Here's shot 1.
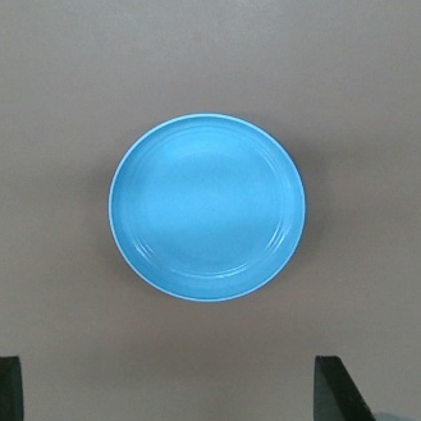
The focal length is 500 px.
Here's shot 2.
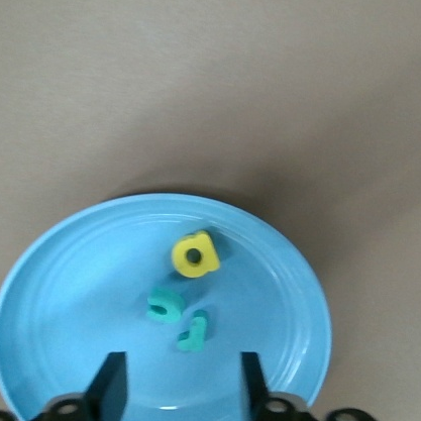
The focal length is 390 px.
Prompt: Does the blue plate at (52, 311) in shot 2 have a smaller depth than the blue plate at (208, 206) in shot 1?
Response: yep

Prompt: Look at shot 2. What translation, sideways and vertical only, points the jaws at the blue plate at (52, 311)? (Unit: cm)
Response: left: 8.4 centimeters and up: 0.3 centimeters

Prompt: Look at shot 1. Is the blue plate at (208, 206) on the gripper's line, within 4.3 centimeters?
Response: yep

